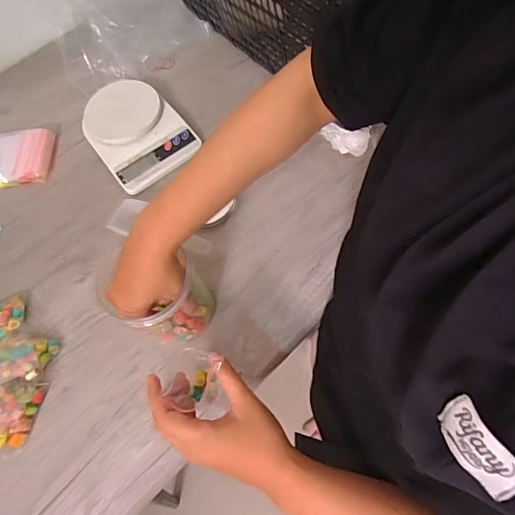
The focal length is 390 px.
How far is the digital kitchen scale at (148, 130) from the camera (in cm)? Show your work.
Endpoints: (104, 86), (170, 174)
Physical size ~ 16.4 cm
Size in the image = sqrt((170 - 104)**2 + (174 - 86)**2) = 110 px
Distance = focal length * physical size / size in the image = 390 * 16.4 / 110 = 58.1 cm
